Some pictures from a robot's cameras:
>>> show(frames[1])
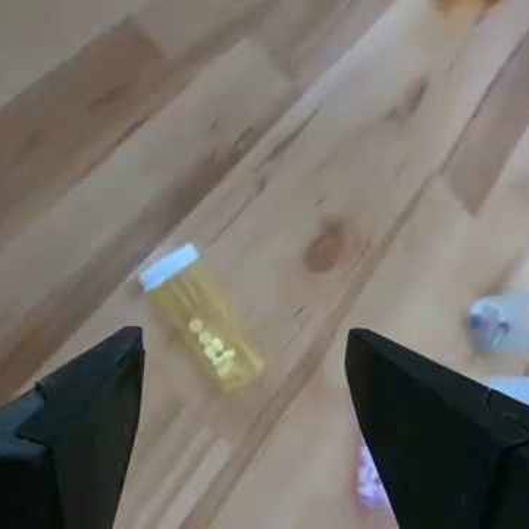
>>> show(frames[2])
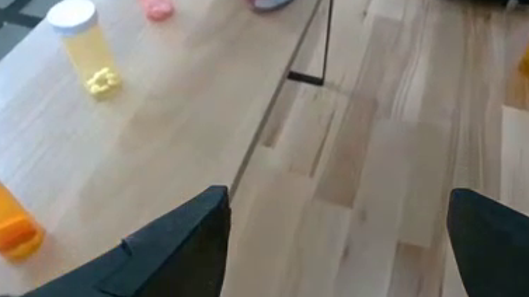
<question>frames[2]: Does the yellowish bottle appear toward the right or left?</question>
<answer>left</answer>
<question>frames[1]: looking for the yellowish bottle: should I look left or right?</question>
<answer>left</answer>
